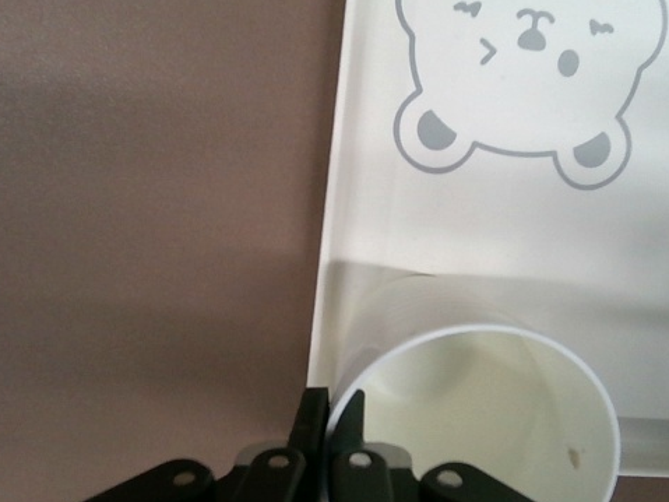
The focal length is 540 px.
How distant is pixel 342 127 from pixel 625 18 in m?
0.11

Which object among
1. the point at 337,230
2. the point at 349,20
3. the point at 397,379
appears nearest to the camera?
the point at 349,20

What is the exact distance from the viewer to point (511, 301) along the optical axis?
0.21 metres

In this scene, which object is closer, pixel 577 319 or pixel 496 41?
pixel 496 41

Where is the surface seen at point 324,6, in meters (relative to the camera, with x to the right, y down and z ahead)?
(-0.003, -0.086, 0.187)

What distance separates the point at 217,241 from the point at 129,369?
0.06 meters

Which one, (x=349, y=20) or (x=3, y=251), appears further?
(x=3, y=251)

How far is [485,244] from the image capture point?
207 millimetres

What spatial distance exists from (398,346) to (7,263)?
0.15 metres

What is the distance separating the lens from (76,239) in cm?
20.2

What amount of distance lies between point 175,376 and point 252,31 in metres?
0.13

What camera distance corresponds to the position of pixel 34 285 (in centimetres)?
20.5

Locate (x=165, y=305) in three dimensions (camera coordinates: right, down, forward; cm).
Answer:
(-6.4, 2.0, 20.9)

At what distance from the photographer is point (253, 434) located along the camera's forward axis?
22.2 centimetres

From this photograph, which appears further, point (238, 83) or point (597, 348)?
point (597, 348)

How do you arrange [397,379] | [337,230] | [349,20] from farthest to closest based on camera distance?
[397,379] → [337,230] → [349,20]

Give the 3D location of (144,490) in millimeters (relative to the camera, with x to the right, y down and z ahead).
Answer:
(-38, 48, 112)

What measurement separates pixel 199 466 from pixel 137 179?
11.3 centimetres

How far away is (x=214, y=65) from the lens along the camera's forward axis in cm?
19.0

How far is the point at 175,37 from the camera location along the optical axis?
18.8 cm

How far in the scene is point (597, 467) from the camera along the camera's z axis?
15.4cm

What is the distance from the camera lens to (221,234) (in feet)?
0.67

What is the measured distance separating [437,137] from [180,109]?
0.09 m
